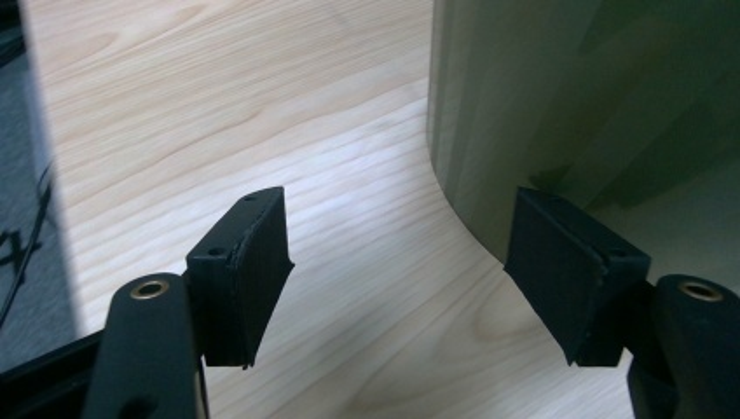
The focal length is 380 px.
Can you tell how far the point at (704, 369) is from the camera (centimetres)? 4.9 cm
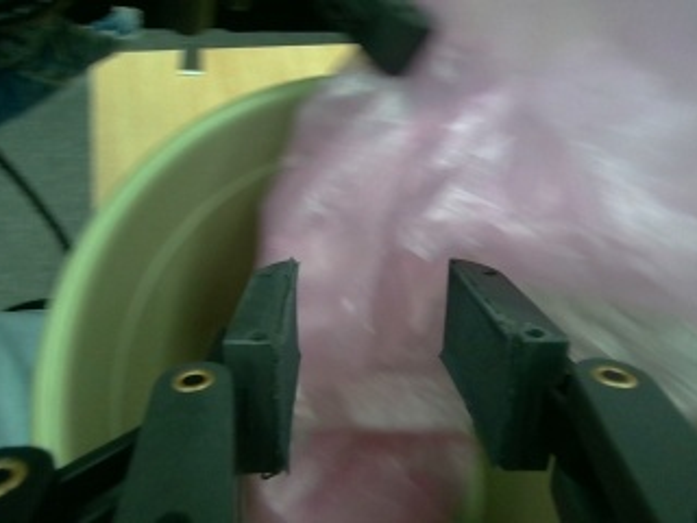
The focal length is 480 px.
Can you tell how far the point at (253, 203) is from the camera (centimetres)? 19.4 cm
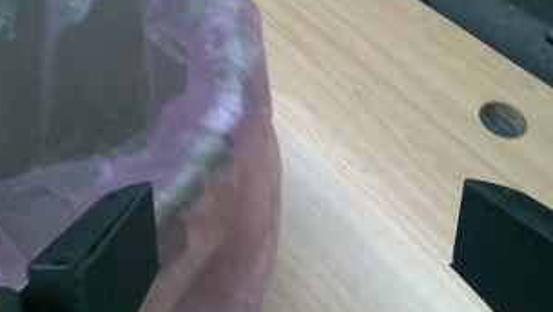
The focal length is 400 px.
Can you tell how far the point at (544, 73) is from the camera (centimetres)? 142.0 cm
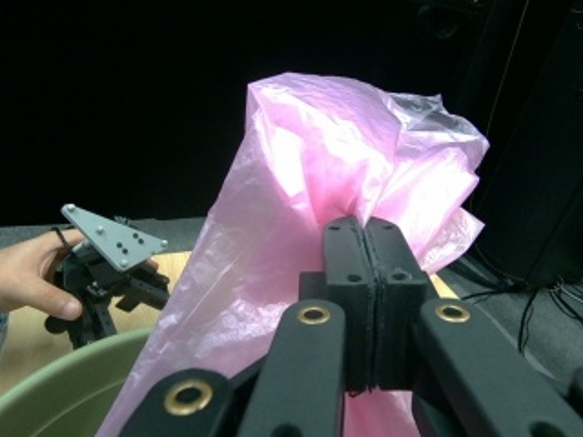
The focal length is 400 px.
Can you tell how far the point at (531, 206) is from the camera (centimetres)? 147.0 cm
